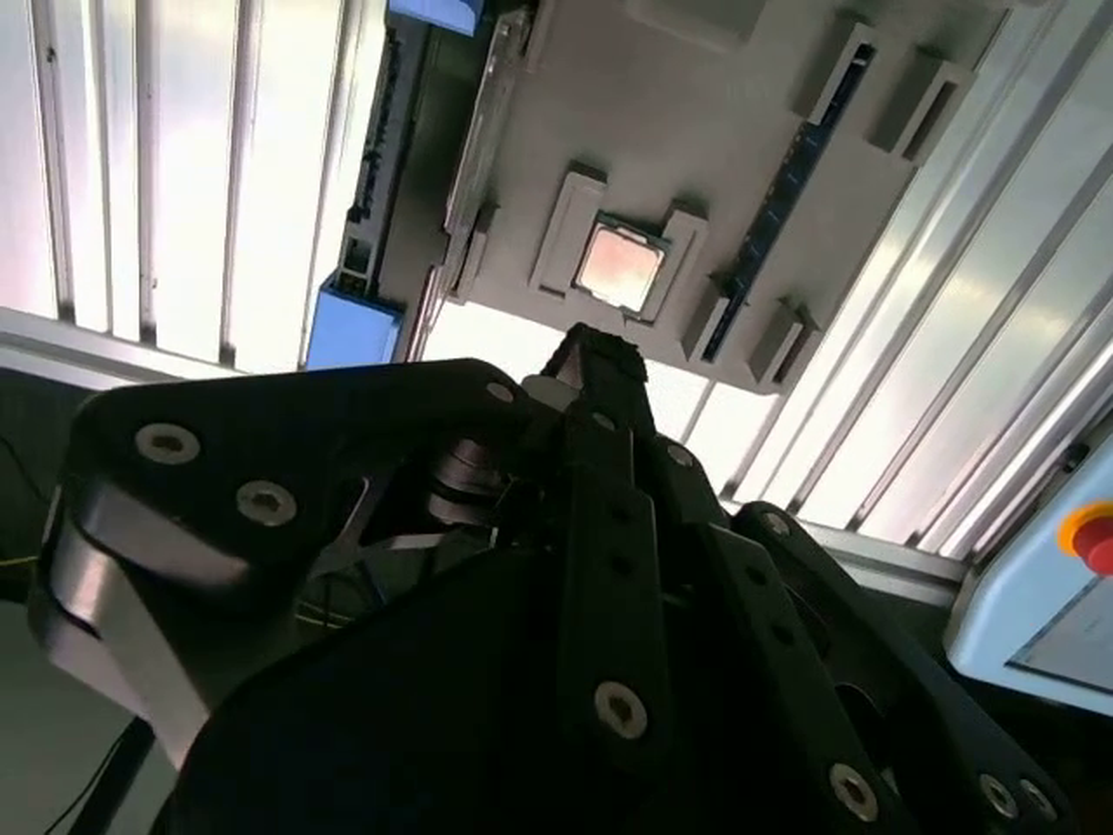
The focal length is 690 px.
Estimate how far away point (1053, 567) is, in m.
0.371
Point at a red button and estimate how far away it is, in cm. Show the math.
Position in the image: (1091, 543)
Endpoints: (1092, 519), (1092, 569)
Apparent span = 569 - 519 = 50 px
Physical span ≈ 2.5 cm
Depth = focal length × physical span / apparent span = 690 × 2.5 / 50 = 34.5 cm
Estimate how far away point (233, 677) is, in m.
0.067
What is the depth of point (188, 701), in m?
0.065
